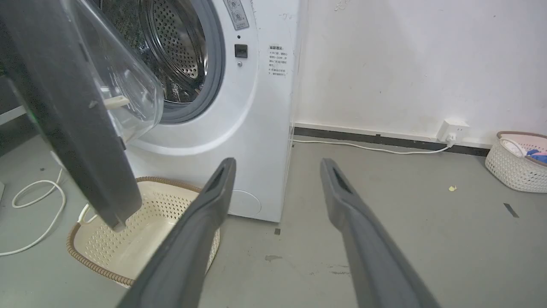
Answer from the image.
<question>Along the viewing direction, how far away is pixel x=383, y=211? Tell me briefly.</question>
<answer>Somewhere near 69.5cm.</answer>
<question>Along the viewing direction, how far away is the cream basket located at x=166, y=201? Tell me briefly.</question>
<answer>Somewhere near 59.9cm.</answer>
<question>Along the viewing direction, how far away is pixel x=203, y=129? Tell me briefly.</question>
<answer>Somewhere near 48.0cm.</answer>
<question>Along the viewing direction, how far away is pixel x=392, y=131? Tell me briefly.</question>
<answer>Somewhere near 95.1cm.</answer>
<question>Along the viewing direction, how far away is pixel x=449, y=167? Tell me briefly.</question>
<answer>Somewhere near 88.1cm.</answer>
